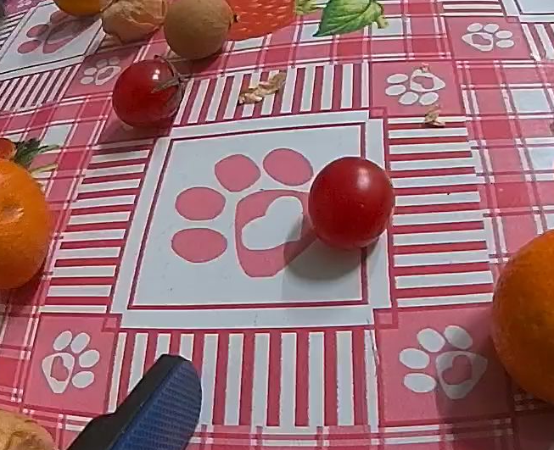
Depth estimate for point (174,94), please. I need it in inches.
I'd say 6.8 inches.

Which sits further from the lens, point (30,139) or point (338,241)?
Farther: point (30,139)

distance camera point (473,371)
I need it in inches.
4.4 inches.

